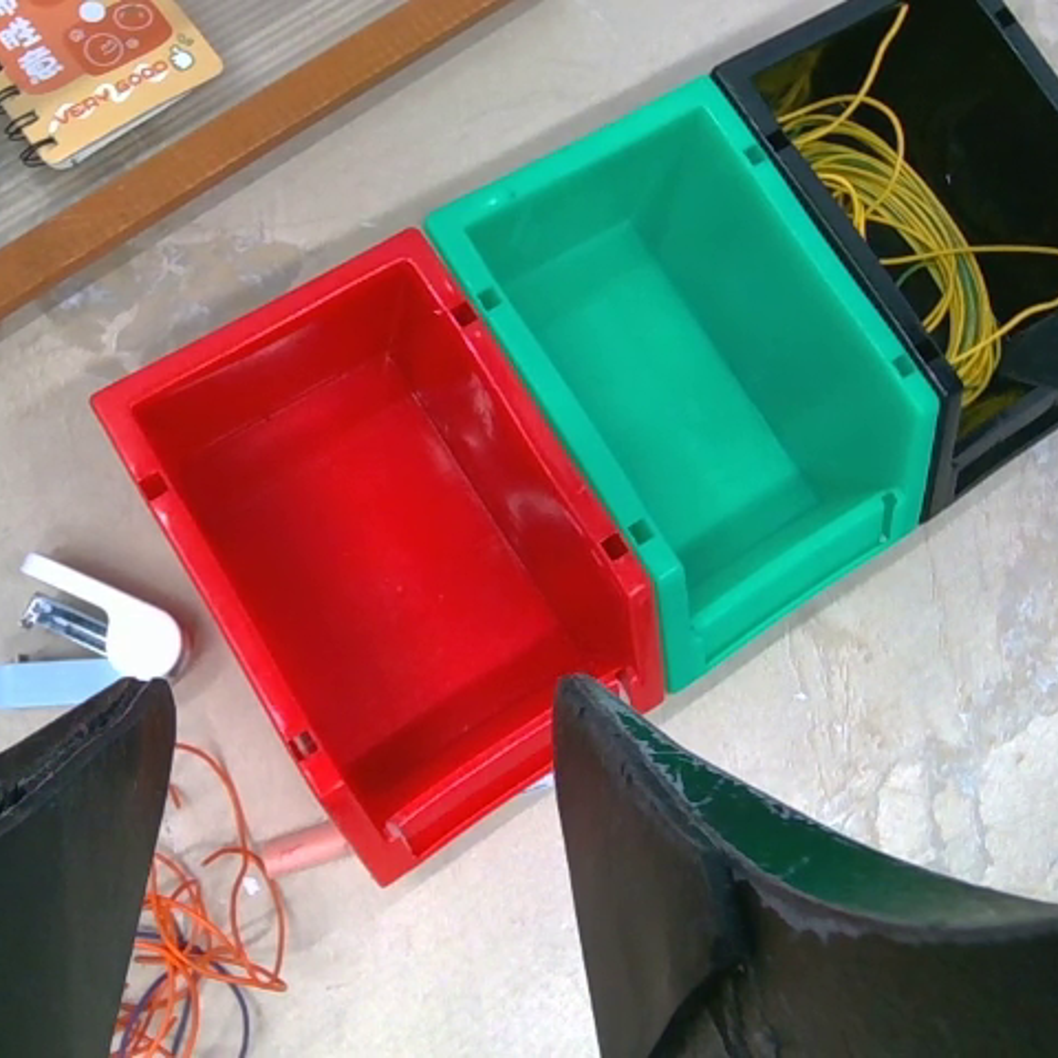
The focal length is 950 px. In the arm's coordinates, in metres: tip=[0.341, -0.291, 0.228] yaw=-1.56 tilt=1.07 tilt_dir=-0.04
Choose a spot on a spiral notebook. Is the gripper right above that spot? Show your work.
Spiral notebook: pixel (80, 67)
Going straight down, the gripper lands at: (331, 739)
Gap right in the picture ≈ -0.101 m
Gap up in the picture ≈ 0.248 m
Picture right, in the arm's axes = (cos(yaw), sin(yaw)) = (cos(-1.56), sin(-1.56)) = (0.011, -1.000)
Picture up, in the arm's axes = (-sin(yaw), cos(yaw)) = (1.000, 0.011)
Move = gap right · picture right + gap up · picture up = -0.101 · (0.011, -1.000) + 0.248 · (1.000, 0.011) = (0.247, 0.104) m
Goal = tip + move = (0.341, -0.291) + (0.247, 0.104) = (0.588, -0.187) m
Distance to move = √(0.247² + 0.104²) = 0.268 m
Lined up (within 0.02 m)? 0.268 ≥ 0.02, so no
